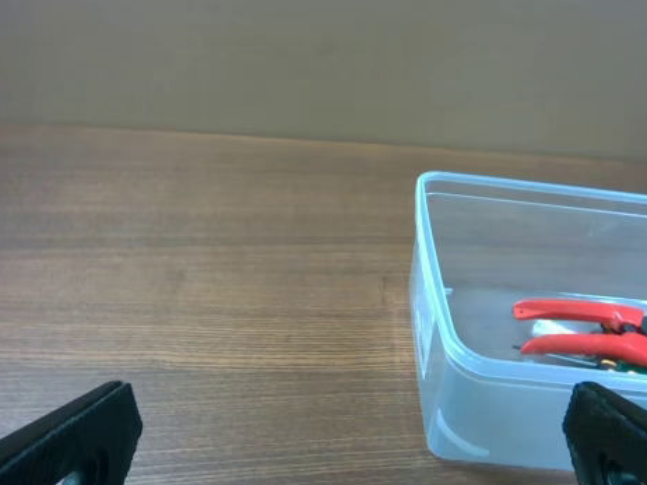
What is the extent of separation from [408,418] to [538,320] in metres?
0.133

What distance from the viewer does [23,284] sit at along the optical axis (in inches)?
14.10

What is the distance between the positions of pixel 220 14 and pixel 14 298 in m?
0.371

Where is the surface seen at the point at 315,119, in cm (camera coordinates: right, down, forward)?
(-1.0, -16.3, 60.6)

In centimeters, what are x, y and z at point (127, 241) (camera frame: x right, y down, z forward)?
(-17.1, -0.1, 41.0)

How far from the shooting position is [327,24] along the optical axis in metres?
0.538

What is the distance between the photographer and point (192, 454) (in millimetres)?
256

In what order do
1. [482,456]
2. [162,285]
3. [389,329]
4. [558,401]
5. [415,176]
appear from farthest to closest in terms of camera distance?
[415,176]
[162,285]
[389,329]
[482,456]
[558,401]

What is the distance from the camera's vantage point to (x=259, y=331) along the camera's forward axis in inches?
13.08

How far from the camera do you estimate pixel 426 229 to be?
10.86 inches

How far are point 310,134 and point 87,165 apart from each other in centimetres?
27.1

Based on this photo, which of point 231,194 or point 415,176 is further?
point 415,176

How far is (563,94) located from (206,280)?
52.6 centimetres

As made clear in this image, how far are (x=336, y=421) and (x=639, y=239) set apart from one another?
281 mm

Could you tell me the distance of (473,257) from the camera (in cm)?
36.9

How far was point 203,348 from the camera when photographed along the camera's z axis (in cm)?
31.7

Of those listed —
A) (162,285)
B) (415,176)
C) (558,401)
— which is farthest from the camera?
(415,176)

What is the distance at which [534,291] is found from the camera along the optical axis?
0.386 meters

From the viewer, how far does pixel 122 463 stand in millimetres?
93

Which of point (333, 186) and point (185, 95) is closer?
point (333, 186)

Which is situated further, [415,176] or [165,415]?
[415,176]

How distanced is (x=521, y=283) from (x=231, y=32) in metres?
0.429

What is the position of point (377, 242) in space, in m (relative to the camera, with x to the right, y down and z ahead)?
(0.053, 0.000, 0.432)
